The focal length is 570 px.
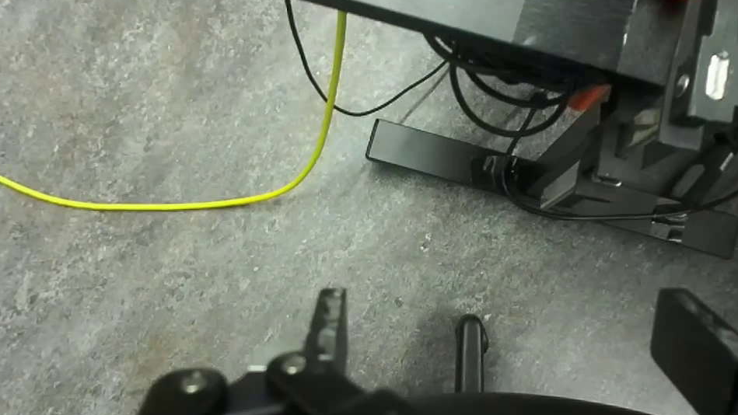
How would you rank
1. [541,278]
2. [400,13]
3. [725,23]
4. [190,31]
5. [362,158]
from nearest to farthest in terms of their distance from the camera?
1. [725,23]
2. [400,13]
3. [541,278]
4. [362,158]
5. [190,31]

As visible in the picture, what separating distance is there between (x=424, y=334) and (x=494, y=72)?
27.16 inches

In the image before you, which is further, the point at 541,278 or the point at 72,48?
the point at 72,48

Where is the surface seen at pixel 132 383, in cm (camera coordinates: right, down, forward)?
(-40.3, 30.2, 97.6)

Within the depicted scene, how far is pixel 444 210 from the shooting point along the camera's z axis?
0.972m

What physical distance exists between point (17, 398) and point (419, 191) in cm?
77.9

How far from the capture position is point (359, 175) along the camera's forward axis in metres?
0.998

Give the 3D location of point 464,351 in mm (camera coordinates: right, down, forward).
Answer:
(152, 229, 891)

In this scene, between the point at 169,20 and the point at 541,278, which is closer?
the point at 541,278

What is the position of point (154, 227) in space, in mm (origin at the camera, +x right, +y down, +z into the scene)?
(-378, 36, 1018)

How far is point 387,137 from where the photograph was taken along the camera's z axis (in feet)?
3.054

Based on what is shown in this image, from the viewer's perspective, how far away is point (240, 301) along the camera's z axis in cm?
98.0

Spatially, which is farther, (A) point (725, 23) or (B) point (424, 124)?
(B) point (424, 124)

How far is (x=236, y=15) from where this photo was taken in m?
1.066

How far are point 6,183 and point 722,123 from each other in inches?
45.24

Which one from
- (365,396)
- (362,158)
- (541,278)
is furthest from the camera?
(362,158)

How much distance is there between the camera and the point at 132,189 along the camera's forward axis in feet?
3.393

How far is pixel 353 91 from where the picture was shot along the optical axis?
3.353ft

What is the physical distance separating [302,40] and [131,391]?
26.85 inches

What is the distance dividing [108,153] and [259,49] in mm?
330

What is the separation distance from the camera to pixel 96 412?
0.974 m

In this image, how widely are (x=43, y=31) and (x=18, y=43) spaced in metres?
0.052

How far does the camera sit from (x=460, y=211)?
3.177ft
